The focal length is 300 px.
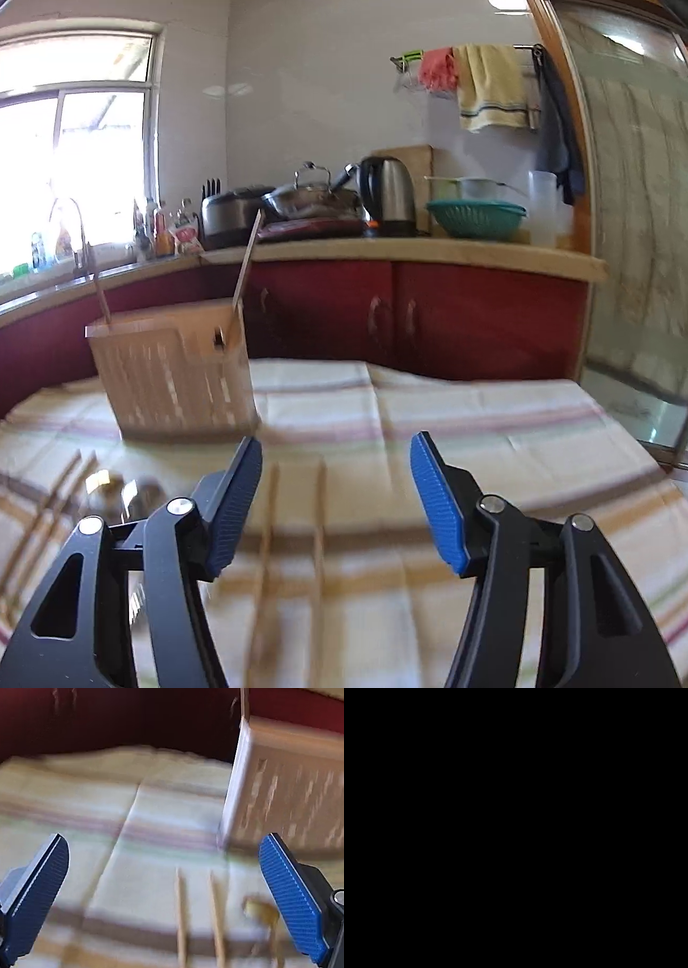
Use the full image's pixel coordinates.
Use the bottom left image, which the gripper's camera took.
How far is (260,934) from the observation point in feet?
0.867

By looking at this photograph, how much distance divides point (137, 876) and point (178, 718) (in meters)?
0.789

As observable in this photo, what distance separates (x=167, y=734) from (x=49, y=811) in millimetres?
752

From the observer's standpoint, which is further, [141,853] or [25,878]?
[141,853]

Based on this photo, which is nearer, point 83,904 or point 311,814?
point 83,904

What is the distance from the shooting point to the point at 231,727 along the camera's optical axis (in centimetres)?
85.8

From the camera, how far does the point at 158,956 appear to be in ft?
0.781

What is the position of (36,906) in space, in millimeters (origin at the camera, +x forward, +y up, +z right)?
(85, -27, -42)

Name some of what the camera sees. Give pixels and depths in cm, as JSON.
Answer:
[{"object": "pale slotted utensil basket", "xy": [298, 798], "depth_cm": 29.3}, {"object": "gold spoon", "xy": [262, 912], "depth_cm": 28.1}]

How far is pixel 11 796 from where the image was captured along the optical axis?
15.01 inches

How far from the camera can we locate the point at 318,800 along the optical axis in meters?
0.293

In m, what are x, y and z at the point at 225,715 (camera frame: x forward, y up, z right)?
(0.852, 0.337, 0.166)

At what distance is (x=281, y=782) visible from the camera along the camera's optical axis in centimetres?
28.4

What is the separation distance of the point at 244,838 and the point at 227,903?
8.2cm

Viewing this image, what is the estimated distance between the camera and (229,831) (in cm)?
33.5

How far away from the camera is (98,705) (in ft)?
2.677

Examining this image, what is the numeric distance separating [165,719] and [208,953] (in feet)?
3.008

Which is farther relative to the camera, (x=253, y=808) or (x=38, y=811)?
(x=38, y=811)
